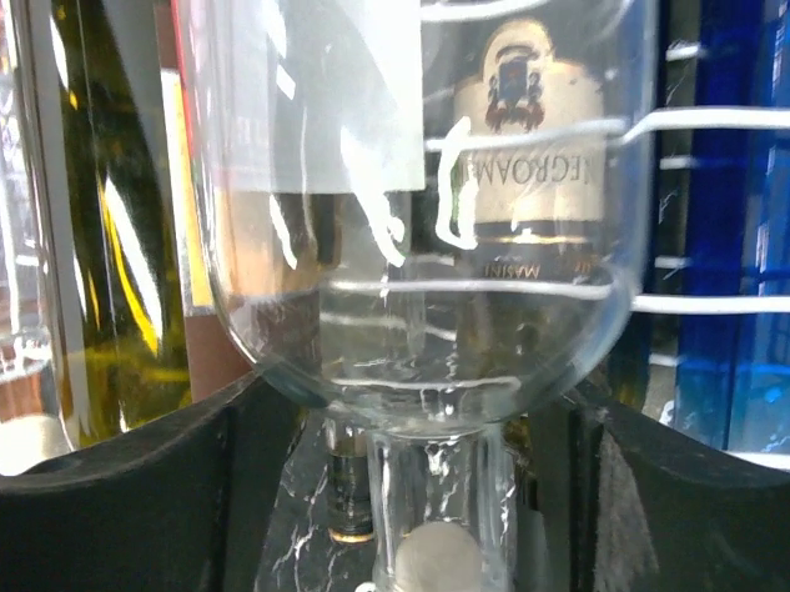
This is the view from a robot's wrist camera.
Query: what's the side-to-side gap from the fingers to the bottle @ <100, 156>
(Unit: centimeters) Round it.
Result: left 8 centimeters
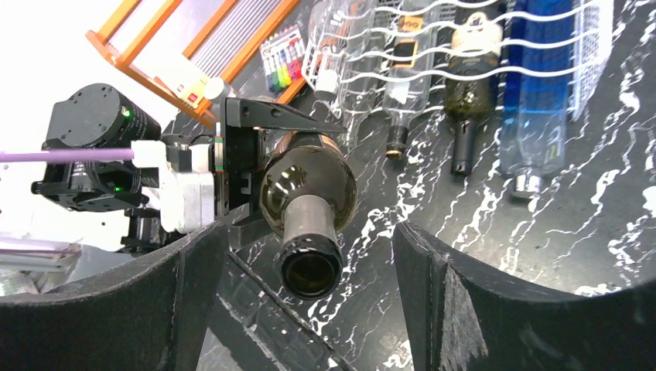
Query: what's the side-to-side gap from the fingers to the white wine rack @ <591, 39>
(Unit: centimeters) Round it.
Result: right 32 centimeters
